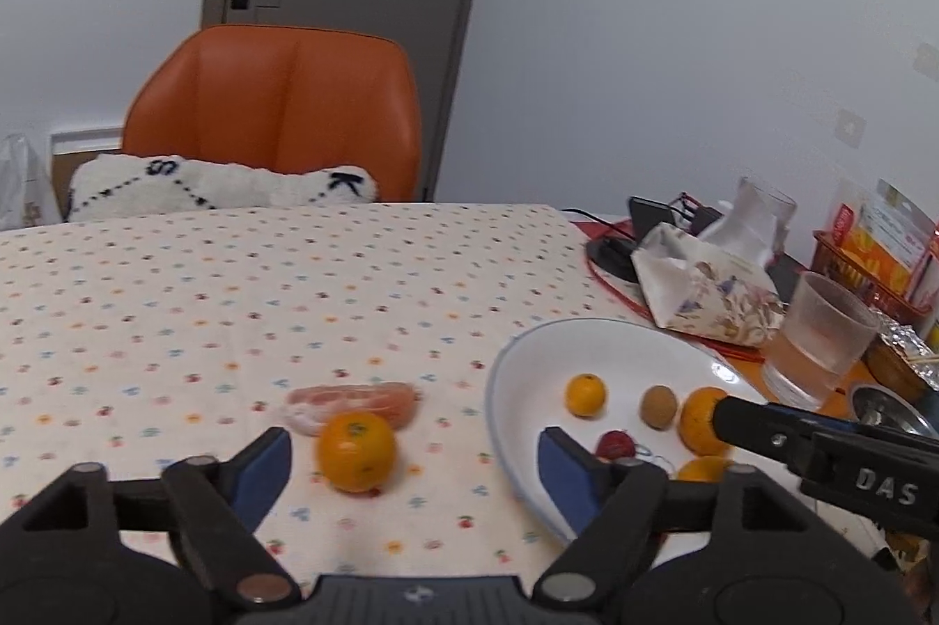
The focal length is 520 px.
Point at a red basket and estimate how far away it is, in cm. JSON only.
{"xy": [830, 261], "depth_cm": 57.3}
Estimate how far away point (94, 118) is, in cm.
131.9
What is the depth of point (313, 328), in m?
0.340
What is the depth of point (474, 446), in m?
0.275
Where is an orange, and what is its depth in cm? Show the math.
Position in the image: (354, 449)
Endpoints: (355, 411), (355, 493)
Apparent size = 493 − 411 = 82 px
True size ≈ 3.8 cm
Distance from the camera = focal length × true size / apparent size = 520 × 3.8 / 82 = 24.1 cm
